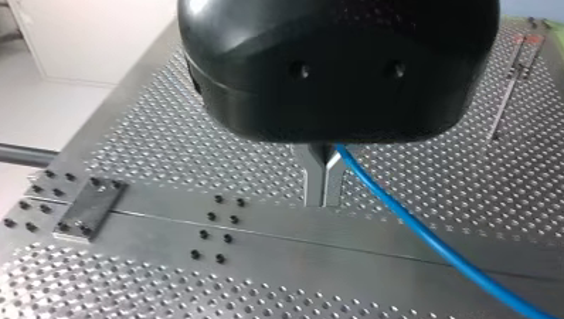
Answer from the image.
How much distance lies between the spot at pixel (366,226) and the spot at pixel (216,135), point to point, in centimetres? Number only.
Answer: 27.6
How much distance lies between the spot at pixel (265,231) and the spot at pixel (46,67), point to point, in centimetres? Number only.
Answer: 185.2
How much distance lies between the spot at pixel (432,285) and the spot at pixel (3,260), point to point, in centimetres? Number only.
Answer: 48.8
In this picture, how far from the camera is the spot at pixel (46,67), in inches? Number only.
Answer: 77.9
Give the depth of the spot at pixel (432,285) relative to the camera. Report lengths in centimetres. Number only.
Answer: 47.0
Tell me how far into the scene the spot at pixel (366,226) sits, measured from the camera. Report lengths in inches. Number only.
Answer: 21.0
